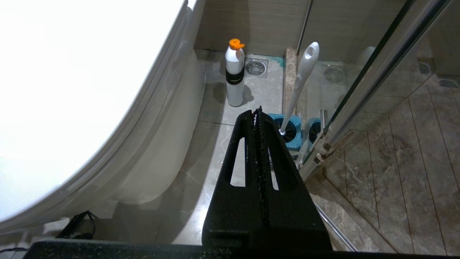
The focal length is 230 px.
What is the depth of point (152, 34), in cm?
39.4
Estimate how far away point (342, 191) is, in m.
0.643
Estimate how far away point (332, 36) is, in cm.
78.7
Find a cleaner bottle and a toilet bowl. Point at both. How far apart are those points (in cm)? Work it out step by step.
Cleaner bottle: at (234, 54), depth: about 64.9 cm
Toilet bowl: at (102, 82), depth: about 34.6 cm
Gap across the image: about 24.3 cm
Depth gap = 64.9 - 34.6 = 30.3 cm
Distance = sqrt(gap across the image^2 + depth gap^2) = sqrt(24.3^2 + 30.3^2) = 38.8 cm
